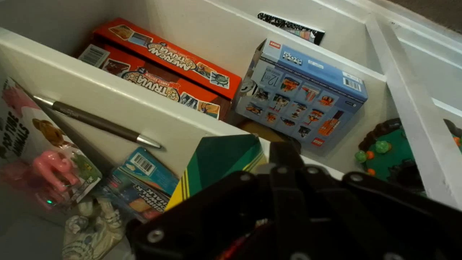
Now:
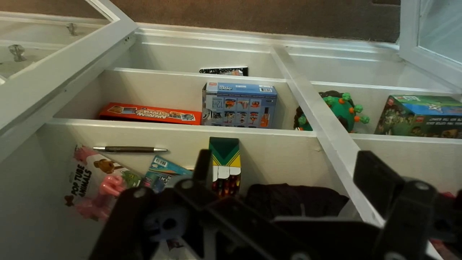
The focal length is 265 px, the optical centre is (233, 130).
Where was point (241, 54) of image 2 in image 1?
[323, 11]
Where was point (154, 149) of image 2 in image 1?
[138, 138]
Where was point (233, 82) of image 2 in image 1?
[306, 53]
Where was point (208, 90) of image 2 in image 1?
[264, 53]
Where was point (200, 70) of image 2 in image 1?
[258, 14]
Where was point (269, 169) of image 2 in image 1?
hidden
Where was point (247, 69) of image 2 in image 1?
[322, 35]
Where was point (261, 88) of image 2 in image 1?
[345, 78]
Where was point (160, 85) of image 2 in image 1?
[196, 18]
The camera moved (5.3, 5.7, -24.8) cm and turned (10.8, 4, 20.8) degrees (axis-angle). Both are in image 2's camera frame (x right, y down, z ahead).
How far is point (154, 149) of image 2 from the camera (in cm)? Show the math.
Match in image 1: (138, 138)
Lens distortion: small
With the camera's turn undone = (138, 138) rotated by (-10.8, -4, -20.8) degrees = (132, 228)
Disparity in y = 228 - 149 = 79 px
Pixels from centre = 228 - 130 = 98 px
Depth = (focal length * move down - pixels from centre * move ahead) / disparity = (265 * 5.7 - 98 * (-24.8)) / 79 = (1510.5 - (-2430.4)) / 79 = 3940.9 / 79 = 49.9 cm
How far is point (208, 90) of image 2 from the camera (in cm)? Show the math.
Match in image 1: (264, 53)
Lens distortion: small
With the camera's turn undone = (264, 53) rotated by (-10.8, -4, -20.8) degrees = (226, 102)
Disparity in x = 226 - 208 = 18 px
Pixels from centre = 226 - 233 = -7 px
Depth = (focal length * move right - pixels from centre * move ahead) / disparity = (265 * 5.3 - (-7) * (-24.8)) / 18 = (1404.5 - 173.6) / 18 = 1230.9 / 18 = 68.4 cm
